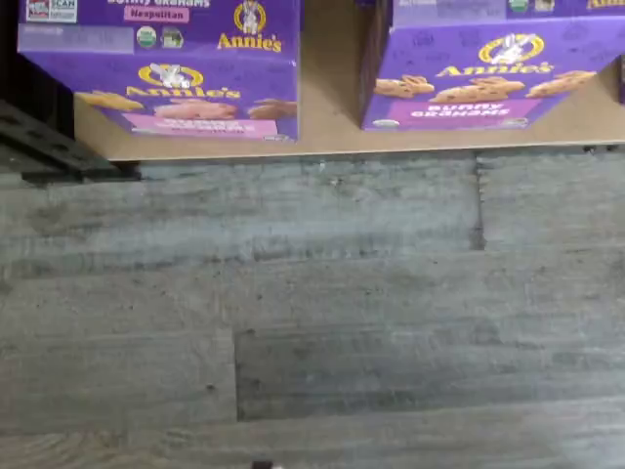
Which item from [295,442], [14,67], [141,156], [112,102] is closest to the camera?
[112,102]

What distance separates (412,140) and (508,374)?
0.23 metres

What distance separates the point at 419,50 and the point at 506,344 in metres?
0.32

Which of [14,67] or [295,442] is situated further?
[295,442]

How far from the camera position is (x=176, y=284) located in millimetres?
552

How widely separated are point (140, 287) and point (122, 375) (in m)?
0.08

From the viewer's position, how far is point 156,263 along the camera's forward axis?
554 mm

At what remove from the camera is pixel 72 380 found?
1.789ft

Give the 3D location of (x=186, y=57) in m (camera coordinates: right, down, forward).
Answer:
(-0.067, -0.093, 0.293)

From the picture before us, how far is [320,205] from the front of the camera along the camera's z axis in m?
0.56

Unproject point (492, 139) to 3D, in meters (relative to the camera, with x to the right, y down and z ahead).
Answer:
(0.144, -0.089, 0.495)

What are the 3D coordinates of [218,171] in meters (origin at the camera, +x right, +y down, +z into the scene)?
(-0.098, -0.070, 0.562)

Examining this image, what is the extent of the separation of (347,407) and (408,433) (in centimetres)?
6.0

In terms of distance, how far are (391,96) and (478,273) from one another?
0.22 meters

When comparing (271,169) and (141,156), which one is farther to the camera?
(271,169)

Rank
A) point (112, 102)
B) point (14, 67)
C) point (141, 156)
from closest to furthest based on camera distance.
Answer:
1. point (112, 102)
2. point (14, 67)
3. point (141, 156)

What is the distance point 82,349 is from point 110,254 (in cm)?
9.1

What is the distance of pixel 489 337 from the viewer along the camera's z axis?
54.9 cm

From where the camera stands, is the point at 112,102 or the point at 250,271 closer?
the point at 112,102

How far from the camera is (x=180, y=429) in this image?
54.3 centimetres

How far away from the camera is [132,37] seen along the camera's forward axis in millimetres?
289

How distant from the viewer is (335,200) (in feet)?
1.83

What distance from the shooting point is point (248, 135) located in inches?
18.18
